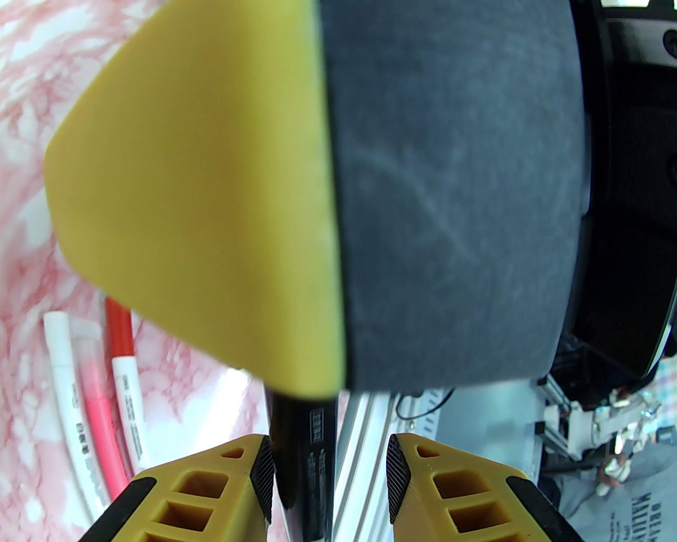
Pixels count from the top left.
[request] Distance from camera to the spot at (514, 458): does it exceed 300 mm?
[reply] Yes.
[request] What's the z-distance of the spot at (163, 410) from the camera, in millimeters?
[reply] Relative to the camera, the spot at (163, 410) sits at a depth of 195 mm.
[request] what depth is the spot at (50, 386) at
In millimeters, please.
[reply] From the look of it, the spot at (50, 386) is 149 mm from the camera.
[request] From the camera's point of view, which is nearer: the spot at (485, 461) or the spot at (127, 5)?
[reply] Comparing how far the spot at (485, 461) and the spot at (127, 5) are from the camera, the nearer is the spot at (485, 461).
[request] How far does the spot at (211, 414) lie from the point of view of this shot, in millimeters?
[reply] The spot at (211, 414) is at a depth of 216 mm.
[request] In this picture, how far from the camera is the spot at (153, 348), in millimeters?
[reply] Relative to the camera, the spot at (153, 348) sits at a depth of 203 mm.
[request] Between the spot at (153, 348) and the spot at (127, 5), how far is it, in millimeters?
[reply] The 3D distance between the spot at (127, 5) and the spot at (153, 348) comes to 348 mm.
